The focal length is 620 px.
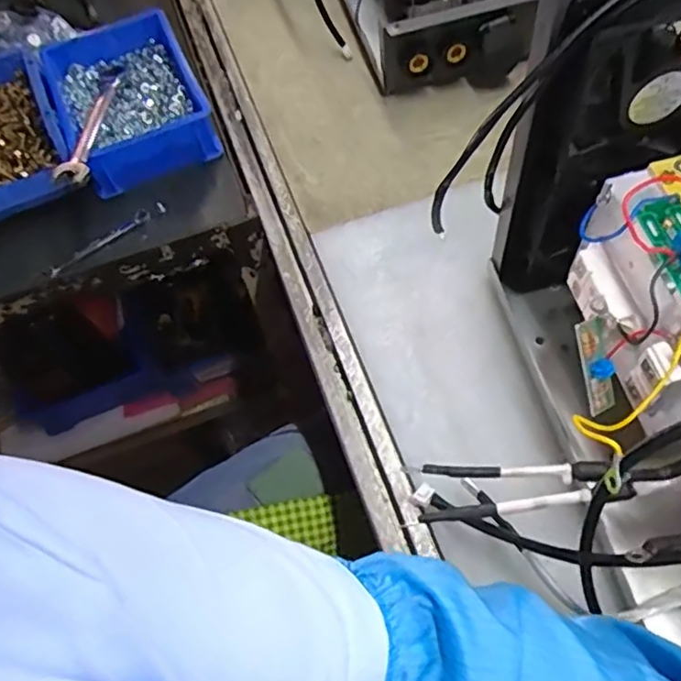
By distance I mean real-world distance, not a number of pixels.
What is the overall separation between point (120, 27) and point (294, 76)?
214mm

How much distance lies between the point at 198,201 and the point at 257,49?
27.6cm

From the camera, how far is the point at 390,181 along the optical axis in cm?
66.3

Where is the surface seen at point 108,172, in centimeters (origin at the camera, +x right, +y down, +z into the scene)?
(-24.1, -17.5, 65.2)

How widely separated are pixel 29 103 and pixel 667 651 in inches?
31.71

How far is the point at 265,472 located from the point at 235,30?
0.59 metres

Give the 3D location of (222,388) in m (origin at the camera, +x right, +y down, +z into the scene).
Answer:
(-0.191, 0.077, 1.014)

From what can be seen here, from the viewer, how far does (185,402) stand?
101.5cm

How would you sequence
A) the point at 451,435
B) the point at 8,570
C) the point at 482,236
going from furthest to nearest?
the point at 482,236 → the point at 451,435 → the point at 8,570

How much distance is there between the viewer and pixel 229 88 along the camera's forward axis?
77.3 centimetres

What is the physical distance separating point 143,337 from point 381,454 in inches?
24.37

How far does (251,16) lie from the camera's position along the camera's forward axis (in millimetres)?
841

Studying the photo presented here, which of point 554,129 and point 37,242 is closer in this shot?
point 554,129

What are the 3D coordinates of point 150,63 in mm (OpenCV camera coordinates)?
(-226, -331, 747)

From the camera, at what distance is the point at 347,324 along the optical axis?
0.60m

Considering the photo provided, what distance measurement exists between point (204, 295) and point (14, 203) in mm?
421

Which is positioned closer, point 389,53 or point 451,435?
point 451,435

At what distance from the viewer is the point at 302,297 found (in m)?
0.61

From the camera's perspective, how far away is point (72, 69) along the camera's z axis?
0.73 metres

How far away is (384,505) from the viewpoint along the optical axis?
0.52 meters

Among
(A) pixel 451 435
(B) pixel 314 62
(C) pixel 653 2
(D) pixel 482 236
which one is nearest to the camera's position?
(C) pixel 653 2

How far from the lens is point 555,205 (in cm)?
47.6

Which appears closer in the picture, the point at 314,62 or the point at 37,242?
the point at 37,242
